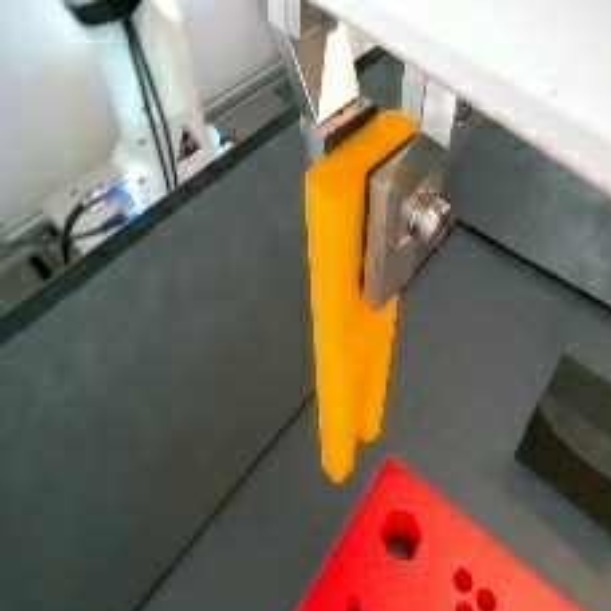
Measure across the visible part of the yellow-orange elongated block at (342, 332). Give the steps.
True size ≈ 14.5 cm
Edges: (329, 472), (362, 130)
Apparent size = √((362 - 329)² + (472 - 130)²) = 344 px
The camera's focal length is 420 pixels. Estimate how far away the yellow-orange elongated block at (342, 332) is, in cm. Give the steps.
Depth = focal length · true size / apparent size = 420 · 14.5 / 344 = 17.7 cm
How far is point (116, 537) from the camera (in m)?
0.380
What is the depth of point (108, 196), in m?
0.692
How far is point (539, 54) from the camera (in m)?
0.070
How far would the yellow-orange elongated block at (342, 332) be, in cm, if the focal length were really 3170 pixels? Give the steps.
Depth = focal length · true size / apparent size = 3170 · 14.5 / 344 = 133.6 cm
